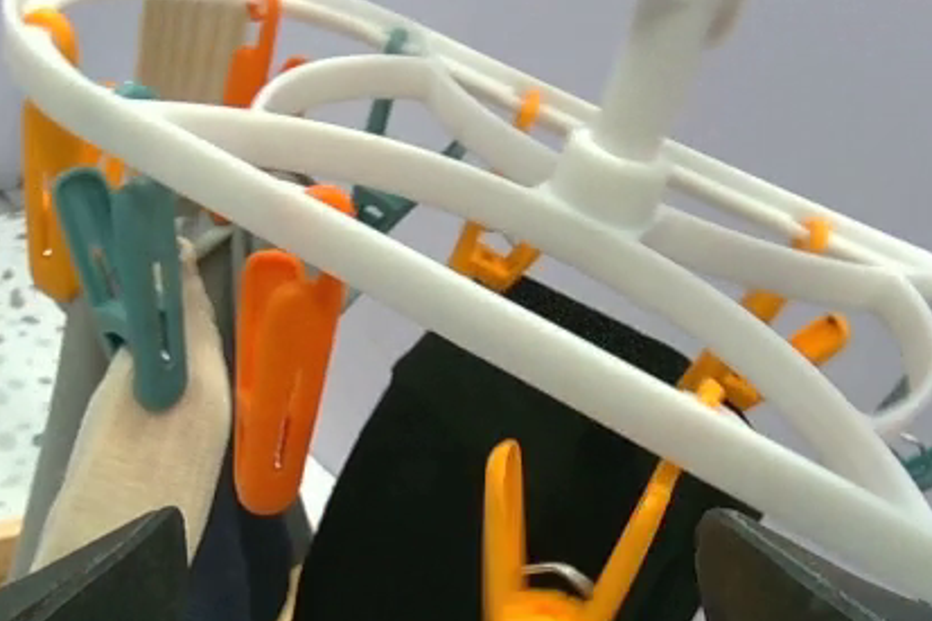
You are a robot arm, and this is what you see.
Operator: For someone standing behind the camera and facing the same way, is the teal clip seen at column 127, row 263 to their right or left of the orange clip seen at column 287, row 319?
Robot: left
Operator: Is nudging the teal clip seen at column 127, row 263 to the right in the camera frame the way to close the gap between it and the gripper?
Robot: yes
